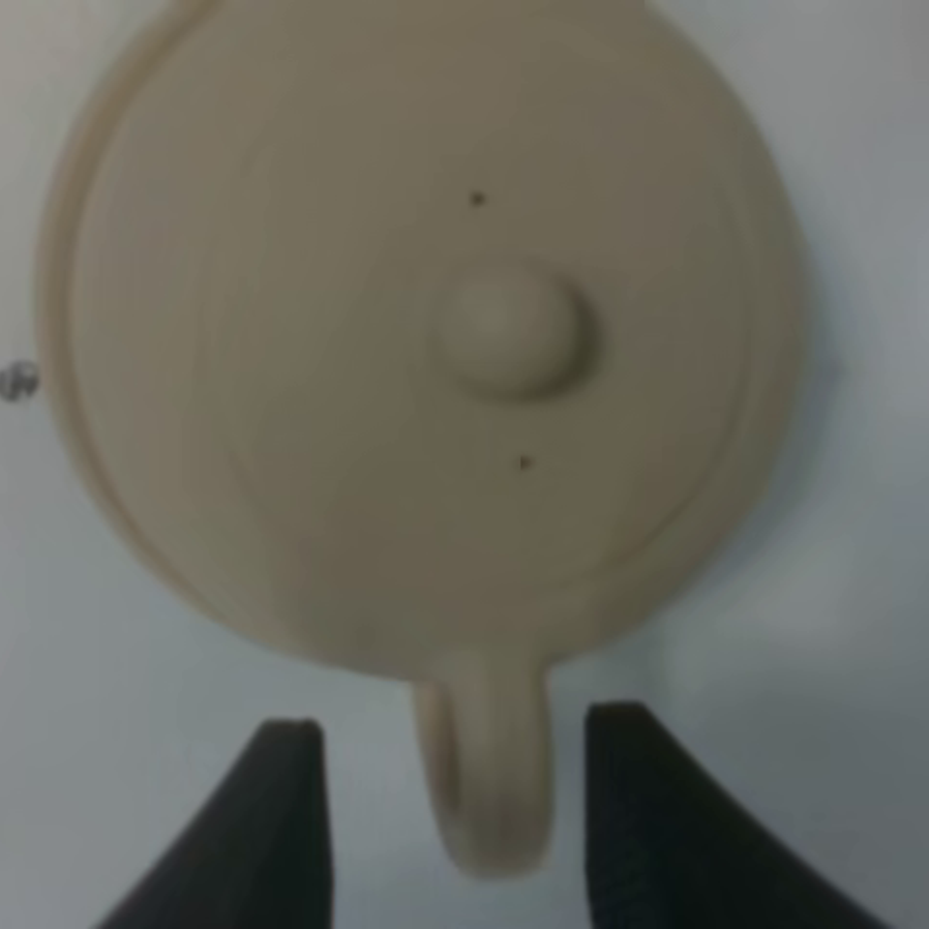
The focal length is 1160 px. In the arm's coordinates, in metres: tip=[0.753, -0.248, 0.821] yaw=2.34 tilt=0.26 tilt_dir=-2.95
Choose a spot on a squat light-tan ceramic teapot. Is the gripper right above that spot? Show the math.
Squat light-tan ceramic teapot: at (506, 300)
Where the gripper would land: (364, 599)
Gap right in the picture ≈ 0.017 m
Gap up in the picture ≈ 0.046 m
Picture right, in the arm's axes = (cos(yaw), sin(yaw)) = (cos(2.34), sin(2.34)) = (-0.696, 0.718)
Picture up, in the arm's axes = (-sin(yaw), cos(yaw)) = (-0.718, -0.696)
Move = gap right * picture right + gap up * picture up = 0.017 * (-0.696, 0.718) + 0.046 * (-0.718, -0.696) = (-0.045, -0.020) m
Target = tip + move = (0.753, -0.248) + (-0.045, -0.020) = (0.708, -0.268) m
Length of the move = sqrt((-0.045)^2 + (-0.020)^2) = 0.049 m
Lined up (within 0.02 m)? 0.049 >= 0.02, so no
